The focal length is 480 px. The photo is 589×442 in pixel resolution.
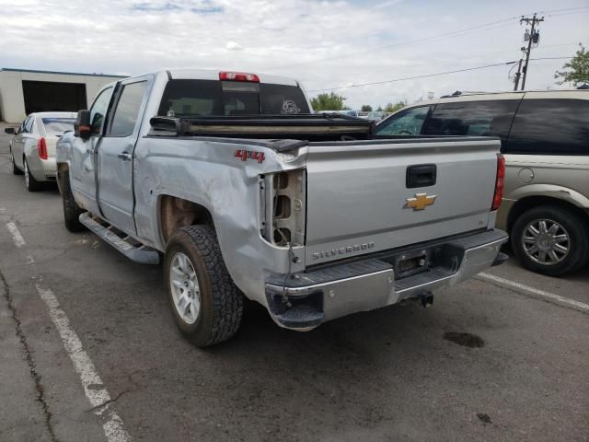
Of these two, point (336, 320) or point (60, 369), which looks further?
point (336, 320)

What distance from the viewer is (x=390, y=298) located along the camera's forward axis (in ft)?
9.29

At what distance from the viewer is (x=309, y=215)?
255 centimetres

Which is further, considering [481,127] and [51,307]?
[481,127]

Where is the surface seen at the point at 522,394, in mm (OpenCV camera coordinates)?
(1407, 1072, 2938)

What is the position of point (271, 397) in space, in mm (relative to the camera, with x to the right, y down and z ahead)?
(-137, 1068, 2881)

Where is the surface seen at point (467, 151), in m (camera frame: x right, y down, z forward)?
(1.21, -0.49, 3.33)

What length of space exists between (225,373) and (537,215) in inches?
148

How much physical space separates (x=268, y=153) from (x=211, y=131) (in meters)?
1.31

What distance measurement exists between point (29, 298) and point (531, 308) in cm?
452

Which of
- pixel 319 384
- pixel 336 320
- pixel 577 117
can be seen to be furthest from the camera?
pixel 577 117

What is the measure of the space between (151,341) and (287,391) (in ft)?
3.95

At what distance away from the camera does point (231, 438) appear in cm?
251

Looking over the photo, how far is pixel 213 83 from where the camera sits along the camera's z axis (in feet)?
14.6

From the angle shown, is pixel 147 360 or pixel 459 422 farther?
pixel 147 360

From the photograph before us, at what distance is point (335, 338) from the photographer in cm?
364

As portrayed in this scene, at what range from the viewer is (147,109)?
4004 millimetres

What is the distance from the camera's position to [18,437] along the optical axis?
2488 millimetres

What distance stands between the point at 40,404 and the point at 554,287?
4.57 m

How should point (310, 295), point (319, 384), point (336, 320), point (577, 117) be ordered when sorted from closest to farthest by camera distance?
point (310, 295) < point (319, 384) < point (336, 320) < point (577, 117)

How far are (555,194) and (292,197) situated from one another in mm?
3527

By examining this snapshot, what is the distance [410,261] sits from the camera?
3.20 m

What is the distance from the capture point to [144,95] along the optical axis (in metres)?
4.15
